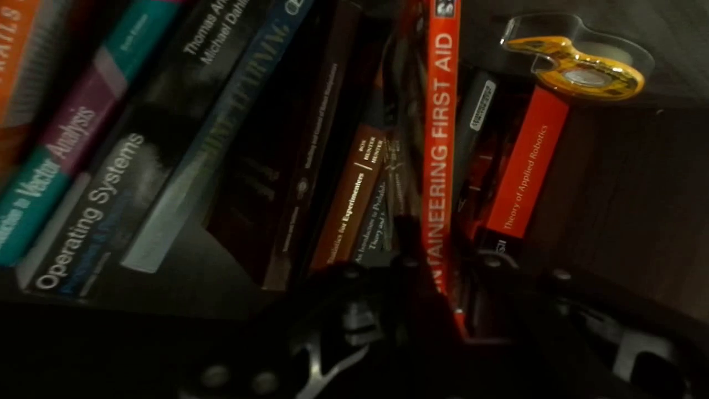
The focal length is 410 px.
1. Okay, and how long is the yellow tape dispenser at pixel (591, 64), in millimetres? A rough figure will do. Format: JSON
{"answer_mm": 91}
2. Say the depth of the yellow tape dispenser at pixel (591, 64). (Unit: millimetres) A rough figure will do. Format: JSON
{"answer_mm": 240}
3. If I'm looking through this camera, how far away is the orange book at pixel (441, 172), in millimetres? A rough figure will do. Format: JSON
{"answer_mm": 139}
